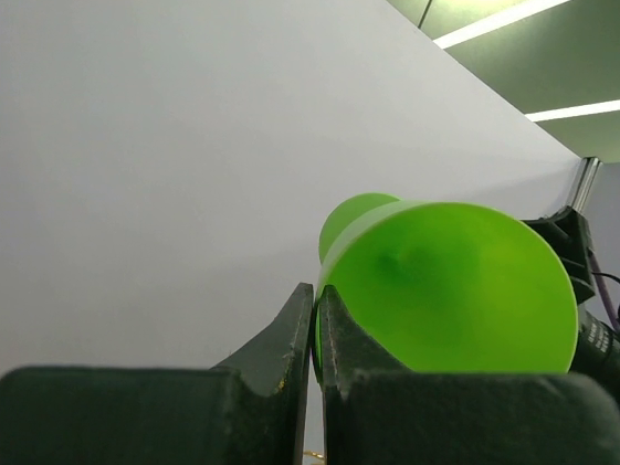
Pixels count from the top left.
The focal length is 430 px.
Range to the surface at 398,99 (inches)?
28.0 in
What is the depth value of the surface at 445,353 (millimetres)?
171 mm
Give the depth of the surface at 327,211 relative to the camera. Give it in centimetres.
67.0 cm
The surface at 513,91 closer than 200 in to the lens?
yes
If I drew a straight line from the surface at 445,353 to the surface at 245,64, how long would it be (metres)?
0.528 m
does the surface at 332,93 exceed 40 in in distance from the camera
no
